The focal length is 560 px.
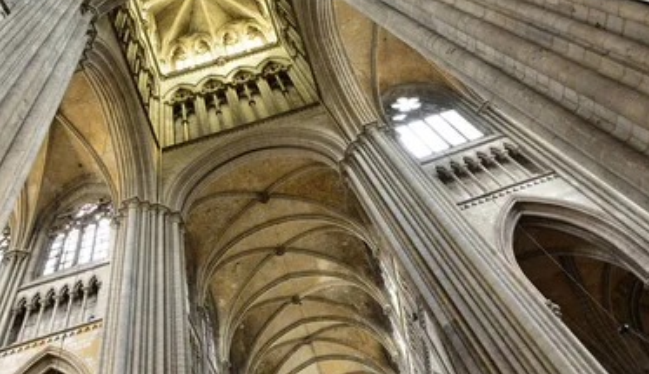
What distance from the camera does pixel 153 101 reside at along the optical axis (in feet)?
52.3

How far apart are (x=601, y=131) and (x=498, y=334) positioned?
438 centimetres

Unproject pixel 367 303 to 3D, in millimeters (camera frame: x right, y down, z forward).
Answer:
(1482, 4125, 19834)

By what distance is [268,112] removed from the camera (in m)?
15.6

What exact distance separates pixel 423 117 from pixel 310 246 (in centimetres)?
549

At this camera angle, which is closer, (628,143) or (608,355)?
(628,143)

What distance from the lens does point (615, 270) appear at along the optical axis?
13745mm

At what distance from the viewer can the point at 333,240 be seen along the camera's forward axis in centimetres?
1814

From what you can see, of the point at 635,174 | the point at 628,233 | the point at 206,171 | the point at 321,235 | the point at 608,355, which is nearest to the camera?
the point at 635,174

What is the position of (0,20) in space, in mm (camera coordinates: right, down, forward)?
(-4213, -2176, 6881)

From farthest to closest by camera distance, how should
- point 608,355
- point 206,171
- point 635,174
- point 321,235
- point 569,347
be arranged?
point 321,235
point 206,171
point 608,355
point 569,347
point 635,174

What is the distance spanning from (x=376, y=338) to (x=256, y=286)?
5.08m

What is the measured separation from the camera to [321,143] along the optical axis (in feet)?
47.0

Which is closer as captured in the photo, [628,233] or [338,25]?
[628,233]

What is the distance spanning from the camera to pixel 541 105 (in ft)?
14.5

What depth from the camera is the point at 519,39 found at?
4.73 meters

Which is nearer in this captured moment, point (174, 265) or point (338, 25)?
point (174, 265)

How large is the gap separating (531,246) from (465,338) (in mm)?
5611

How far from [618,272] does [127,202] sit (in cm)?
1155

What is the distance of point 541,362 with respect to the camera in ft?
23.4

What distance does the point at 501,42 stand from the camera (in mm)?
4895

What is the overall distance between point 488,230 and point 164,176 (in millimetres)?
7844

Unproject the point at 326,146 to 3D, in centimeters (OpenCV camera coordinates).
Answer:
(1, -101, 1417)
